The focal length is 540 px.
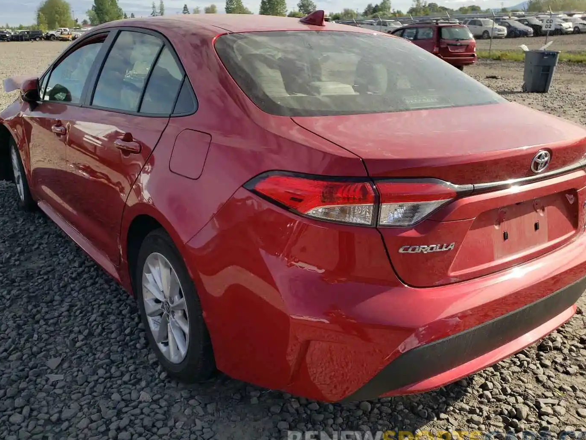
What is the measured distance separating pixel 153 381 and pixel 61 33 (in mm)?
75970

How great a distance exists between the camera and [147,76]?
2.77m

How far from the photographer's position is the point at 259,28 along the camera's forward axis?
277 centimetres

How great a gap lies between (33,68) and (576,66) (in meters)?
20.8

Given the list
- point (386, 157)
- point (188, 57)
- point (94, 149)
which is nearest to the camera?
point (386, 157)

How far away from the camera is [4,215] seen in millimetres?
4887

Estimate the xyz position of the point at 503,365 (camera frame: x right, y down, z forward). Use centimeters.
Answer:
(109, 75, 280)

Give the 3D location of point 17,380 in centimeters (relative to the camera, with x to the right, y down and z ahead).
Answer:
(-135, 78, 266)

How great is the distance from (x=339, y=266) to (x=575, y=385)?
1623mm

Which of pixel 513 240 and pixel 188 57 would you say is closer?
pixel 513 240

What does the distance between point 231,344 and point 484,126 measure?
4.33 feet

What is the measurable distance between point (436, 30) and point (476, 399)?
18058 millimetres

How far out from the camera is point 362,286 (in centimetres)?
181

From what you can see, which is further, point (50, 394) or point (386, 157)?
point (50, 394)

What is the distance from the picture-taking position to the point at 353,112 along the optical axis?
2194 mm

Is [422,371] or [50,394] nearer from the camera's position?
[422,371]

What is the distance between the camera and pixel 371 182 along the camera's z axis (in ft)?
5.75

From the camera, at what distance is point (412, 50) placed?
10.1ft

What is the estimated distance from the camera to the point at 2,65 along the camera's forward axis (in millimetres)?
24253

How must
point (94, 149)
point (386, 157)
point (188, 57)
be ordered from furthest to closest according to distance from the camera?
point (94, 149)
point (188, 57)
point (386, 157)

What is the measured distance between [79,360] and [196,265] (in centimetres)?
111

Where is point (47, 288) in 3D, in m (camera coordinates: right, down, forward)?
(-1.62, 0.45, 3.59)

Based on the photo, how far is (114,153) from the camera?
110 inches
